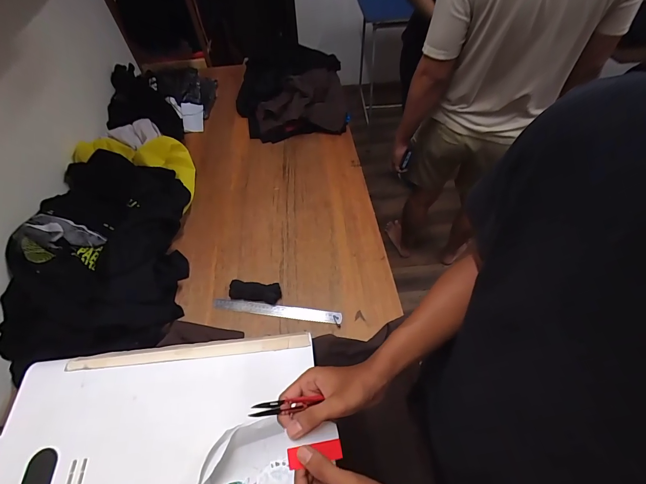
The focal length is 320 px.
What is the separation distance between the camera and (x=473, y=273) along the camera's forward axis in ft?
1.522

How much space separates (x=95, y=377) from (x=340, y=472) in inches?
18.32

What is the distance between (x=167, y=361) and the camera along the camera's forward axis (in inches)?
22.56

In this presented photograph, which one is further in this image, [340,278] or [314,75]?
[314,75]

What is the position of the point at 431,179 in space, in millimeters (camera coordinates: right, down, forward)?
(460, -266, 1357)

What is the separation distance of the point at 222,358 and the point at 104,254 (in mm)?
506

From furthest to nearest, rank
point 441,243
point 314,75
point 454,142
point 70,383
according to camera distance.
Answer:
1. point 441,243
2. point 314,75
3. point 454,142
4. point 70,383

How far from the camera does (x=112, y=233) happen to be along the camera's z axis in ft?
2.795

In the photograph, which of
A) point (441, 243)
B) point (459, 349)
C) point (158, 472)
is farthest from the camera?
point (441, 243)

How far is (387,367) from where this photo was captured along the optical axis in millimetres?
414

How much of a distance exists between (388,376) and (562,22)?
36.83 inches

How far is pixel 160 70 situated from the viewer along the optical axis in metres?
1.421

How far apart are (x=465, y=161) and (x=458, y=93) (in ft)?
1.336

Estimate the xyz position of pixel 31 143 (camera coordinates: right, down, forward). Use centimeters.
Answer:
(-87.3, -29.4, 96.0)

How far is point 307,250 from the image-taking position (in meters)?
0.918

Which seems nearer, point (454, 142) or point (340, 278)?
point (340, 278)

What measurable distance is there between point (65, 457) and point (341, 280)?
24.66 inches

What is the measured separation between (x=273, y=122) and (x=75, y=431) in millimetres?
1029

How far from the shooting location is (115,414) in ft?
1.723

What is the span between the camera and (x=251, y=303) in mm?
819

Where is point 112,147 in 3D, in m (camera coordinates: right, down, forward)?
(-0.664, -0.299, 1.010)

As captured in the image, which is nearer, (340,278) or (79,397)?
(79,397)

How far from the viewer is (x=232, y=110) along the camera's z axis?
1.341 m
